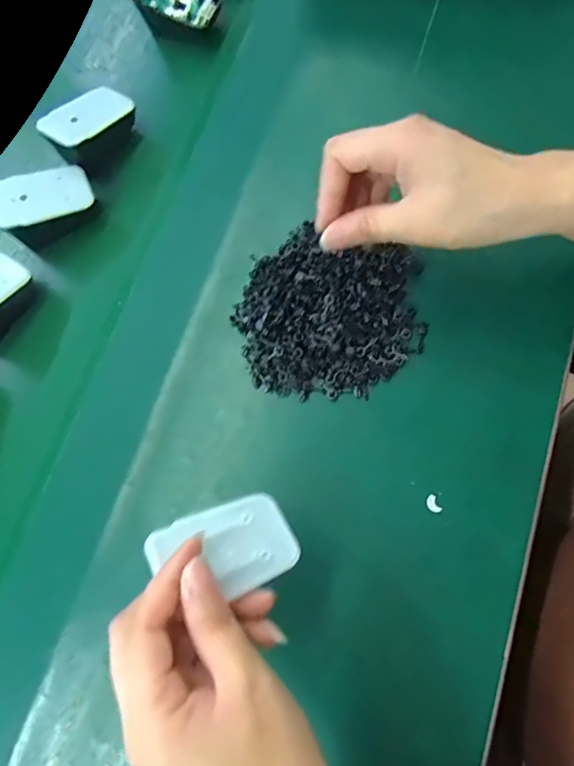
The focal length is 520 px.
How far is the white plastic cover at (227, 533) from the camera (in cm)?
25.5
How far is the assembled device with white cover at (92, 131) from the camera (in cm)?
40.3
